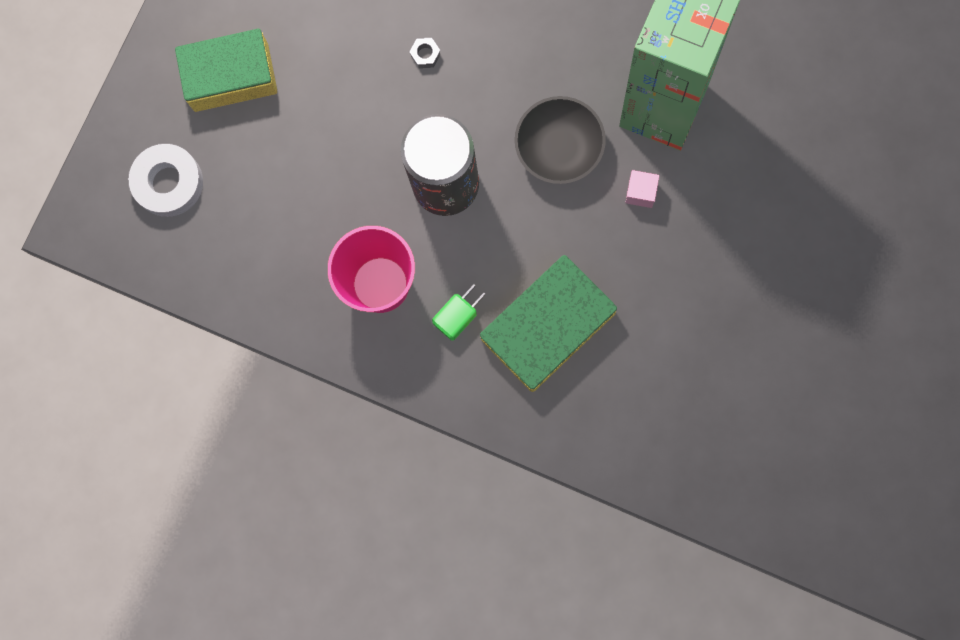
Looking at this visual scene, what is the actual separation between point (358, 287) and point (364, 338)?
1.97 inches

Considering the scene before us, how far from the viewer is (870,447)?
1.262m

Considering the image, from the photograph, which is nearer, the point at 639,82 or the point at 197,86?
the point at 639,82

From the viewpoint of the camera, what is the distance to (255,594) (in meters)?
2.042

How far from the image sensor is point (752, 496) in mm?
1258

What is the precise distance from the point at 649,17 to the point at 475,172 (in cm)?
22.9

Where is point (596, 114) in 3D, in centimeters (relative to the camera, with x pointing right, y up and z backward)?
(11.3, 19.9, -129.9)

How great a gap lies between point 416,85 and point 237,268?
255 millimetres

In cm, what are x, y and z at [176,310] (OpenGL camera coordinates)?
(-29.7, 0.9, -131.2)

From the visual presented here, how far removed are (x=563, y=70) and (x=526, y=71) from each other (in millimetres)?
37

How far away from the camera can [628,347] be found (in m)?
1.287

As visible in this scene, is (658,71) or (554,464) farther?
(554,464)

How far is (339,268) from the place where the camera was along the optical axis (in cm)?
125.7

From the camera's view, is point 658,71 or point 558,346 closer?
point 658,71

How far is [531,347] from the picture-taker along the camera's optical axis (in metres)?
1.265

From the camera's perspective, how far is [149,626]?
2.041m

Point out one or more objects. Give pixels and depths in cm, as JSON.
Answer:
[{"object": "cup", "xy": [371, 269], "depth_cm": 130.6}, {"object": "block", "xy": [642, 189], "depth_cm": 128.5}]

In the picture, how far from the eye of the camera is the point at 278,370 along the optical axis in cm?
209.9
